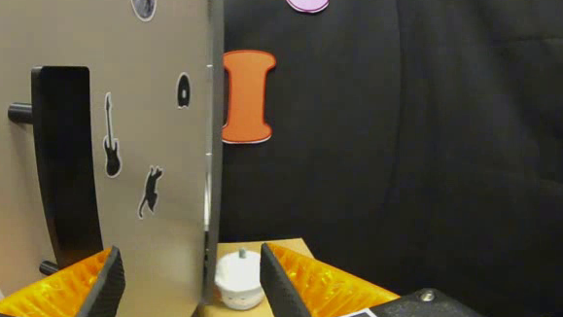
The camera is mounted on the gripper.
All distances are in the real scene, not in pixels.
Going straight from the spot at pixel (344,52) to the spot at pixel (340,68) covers 23 millimeters.
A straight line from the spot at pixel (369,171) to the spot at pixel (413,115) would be 98 millimeters long.
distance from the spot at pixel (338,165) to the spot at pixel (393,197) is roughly 105 millimeters
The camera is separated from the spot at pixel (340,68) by 351 millimeters.
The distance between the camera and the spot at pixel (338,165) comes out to 388 millimeters.
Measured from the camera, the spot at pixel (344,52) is 346 millimeters away.
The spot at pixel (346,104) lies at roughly 366 millimeters from the camera.
